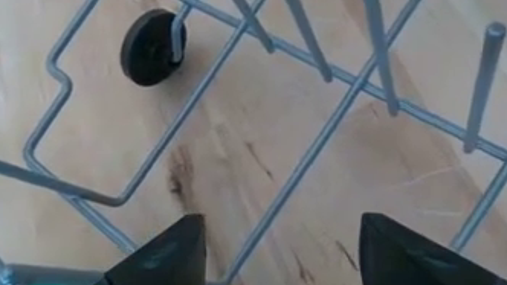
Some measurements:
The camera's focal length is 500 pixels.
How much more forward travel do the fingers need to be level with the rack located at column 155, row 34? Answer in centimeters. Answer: 18.7
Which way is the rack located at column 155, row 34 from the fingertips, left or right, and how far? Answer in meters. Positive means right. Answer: -0.057
